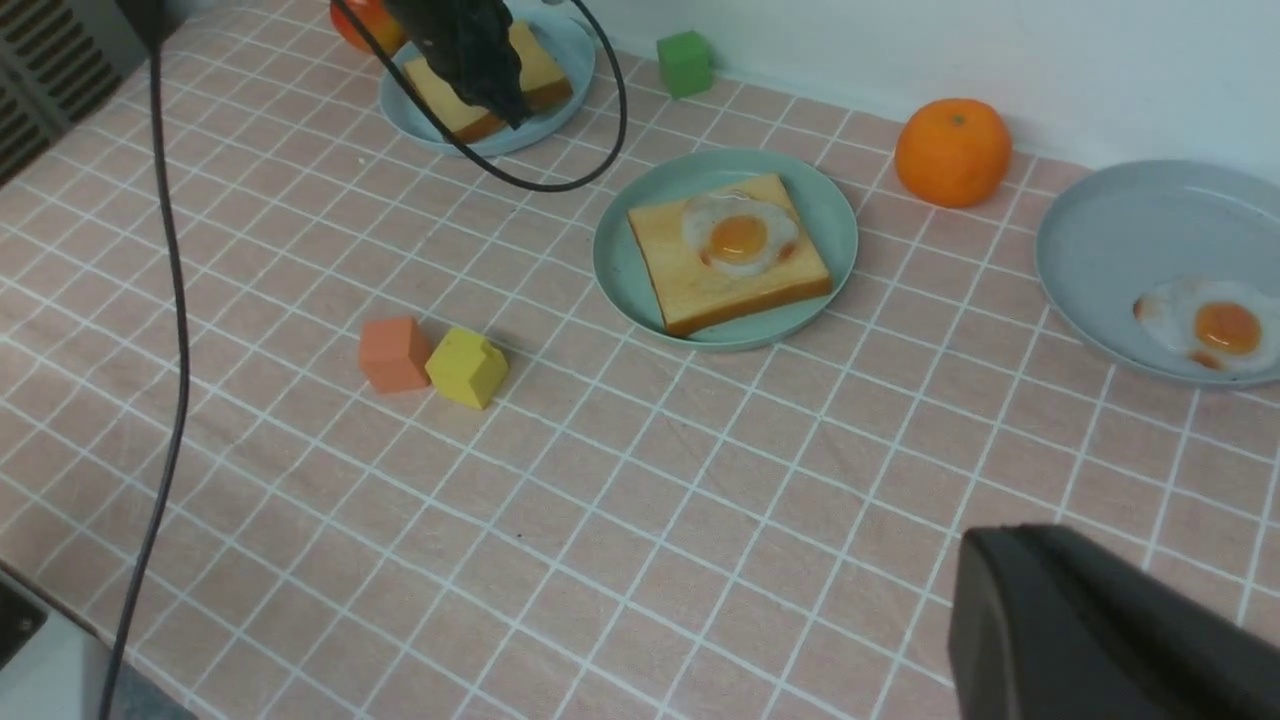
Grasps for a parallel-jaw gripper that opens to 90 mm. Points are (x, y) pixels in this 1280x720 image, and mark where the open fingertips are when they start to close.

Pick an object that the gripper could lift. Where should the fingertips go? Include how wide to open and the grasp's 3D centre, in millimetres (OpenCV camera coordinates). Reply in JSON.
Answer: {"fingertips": [[416, 416], [522, 338]], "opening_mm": 88, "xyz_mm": [-126, 0, 607]}

